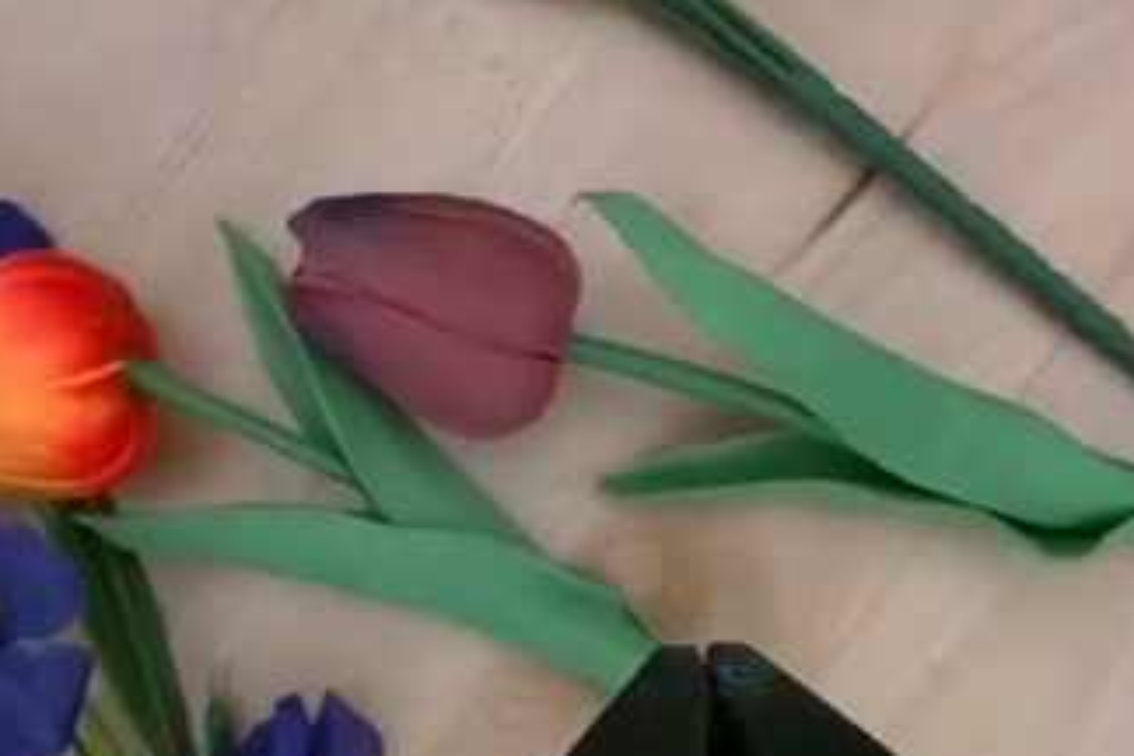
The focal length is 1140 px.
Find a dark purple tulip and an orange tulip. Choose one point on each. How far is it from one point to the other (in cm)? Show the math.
Dark purple tulip: at (446, 302), depth ≈ 15.9 cm
Orange tulip: at (5, 372), depth ≈ 15.7 cm
Gap in the image plane ≈ 6.2 cm
Depth gap = 15.9 - 15.7 = 0.2 cm
Straight-line distance = sqrt(gap in the image plane^2 + depth gap^2) = sqrt(6.2^2 + 0.2^2) = 6.2 cm
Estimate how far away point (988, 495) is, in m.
0.177
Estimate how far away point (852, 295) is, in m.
0.193
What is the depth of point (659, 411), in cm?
19.1
